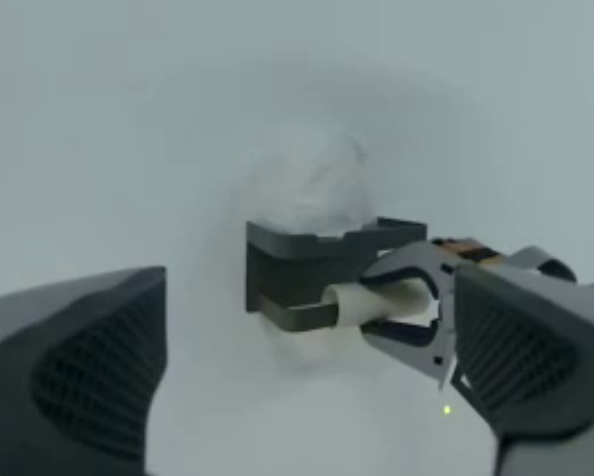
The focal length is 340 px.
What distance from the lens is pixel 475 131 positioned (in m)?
0.47

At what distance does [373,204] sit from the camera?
16.14 inches

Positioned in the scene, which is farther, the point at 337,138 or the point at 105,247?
the point at 337,138

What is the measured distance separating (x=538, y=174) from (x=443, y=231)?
290 mm

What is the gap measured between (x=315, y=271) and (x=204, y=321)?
12.1cm

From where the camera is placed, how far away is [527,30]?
0.53m

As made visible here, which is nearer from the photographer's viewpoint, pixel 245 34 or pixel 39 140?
pixel 39 140

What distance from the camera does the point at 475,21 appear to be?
0.45 m

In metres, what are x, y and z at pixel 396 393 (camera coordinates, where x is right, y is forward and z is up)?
(0.129, 0.476, -0.219)

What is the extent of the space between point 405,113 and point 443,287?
0.25 meters

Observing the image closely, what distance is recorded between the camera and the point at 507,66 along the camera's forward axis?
499 mm

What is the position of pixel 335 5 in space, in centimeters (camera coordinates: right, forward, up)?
(4.7, 34.6, 28.1)

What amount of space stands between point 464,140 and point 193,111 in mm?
388

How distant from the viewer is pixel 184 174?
1.049 ft

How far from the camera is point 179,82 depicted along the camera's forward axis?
0.30 m

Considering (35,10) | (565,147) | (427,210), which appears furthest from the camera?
(565,147)

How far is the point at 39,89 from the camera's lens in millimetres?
251

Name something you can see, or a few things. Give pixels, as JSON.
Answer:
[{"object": "holder", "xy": [324, 260]}]
